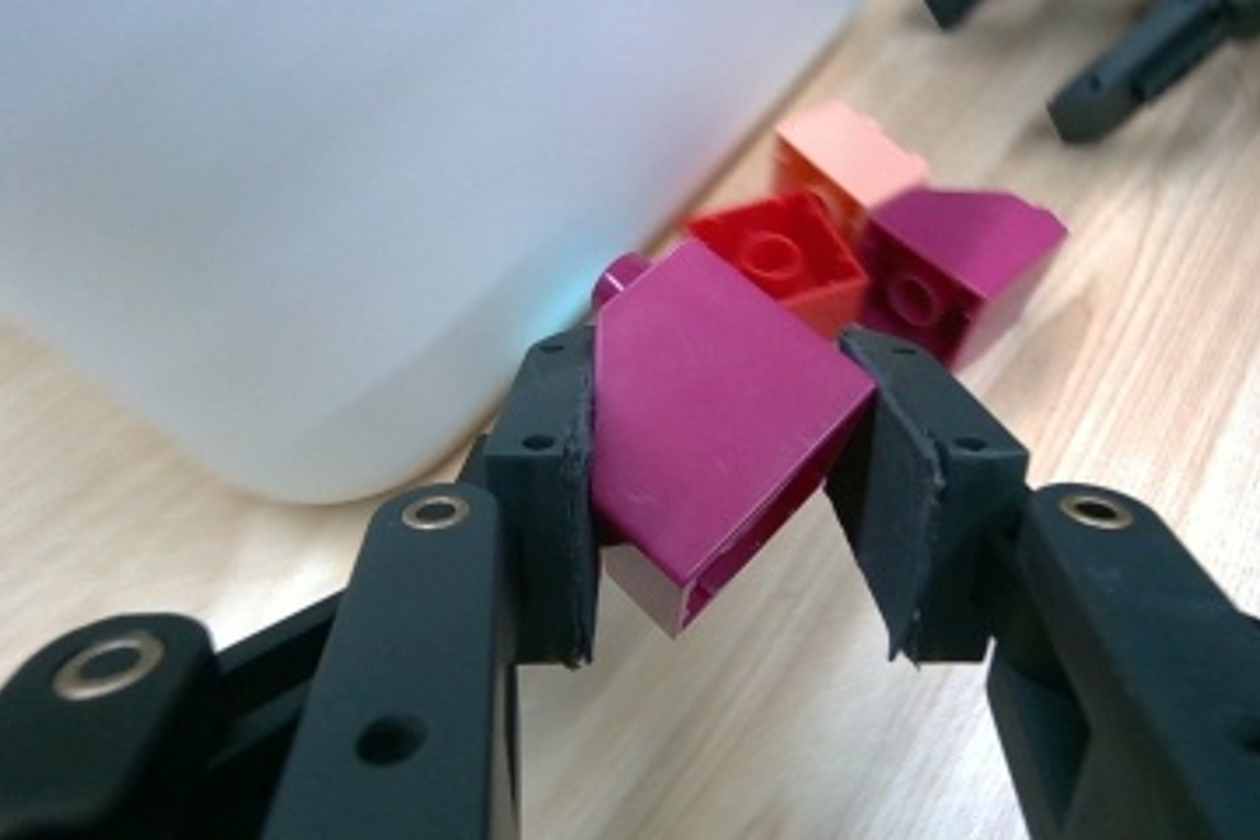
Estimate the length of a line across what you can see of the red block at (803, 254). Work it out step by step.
Actual size ≈ 3.6 cm
Endpoints: (745, 208), (863, 301)
Apparent size = sqrt((863 - 745)^2 + (301 - 208)^2) = 150 px
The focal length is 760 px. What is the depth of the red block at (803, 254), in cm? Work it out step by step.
Distance = focal length * actual size / apparent size = 760 * 3.6 / 150 = 18.2 cm
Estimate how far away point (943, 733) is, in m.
0.137
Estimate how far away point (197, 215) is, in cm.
8.8
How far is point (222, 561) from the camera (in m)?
0.157
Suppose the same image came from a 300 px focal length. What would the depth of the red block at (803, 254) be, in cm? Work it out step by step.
Distance = focal length * actual size / apparent size = 300 * 3.6 / 150 = 7.2 cm
